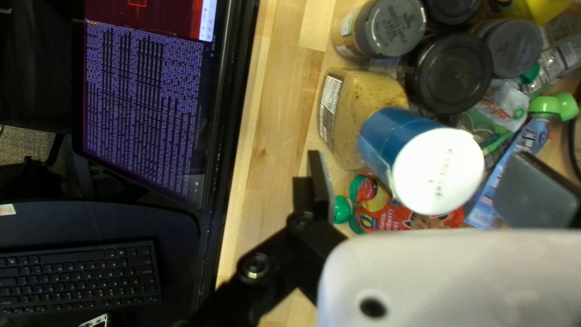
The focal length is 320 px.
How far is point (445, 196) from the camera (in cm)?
14.3
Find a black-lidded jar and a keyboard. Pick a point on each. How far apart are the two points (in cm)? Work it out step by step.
Black-lidded jar: pixel (442, 73), depth ≈ 21.2 cm
Keyboard: pixel (101, 276), depth ≈ 58.1 cm
Offset in the image plane ≈ 51.8 cm
Depth offset = 58.1 − 21.2 = 36.9 cm
Distance = √(offset in the image plane² + depth offset²) = √(51.8² + 36.9²) = 63.6 cm
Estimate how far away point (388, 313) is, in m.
0.069
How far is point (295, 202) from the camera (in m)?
0.138
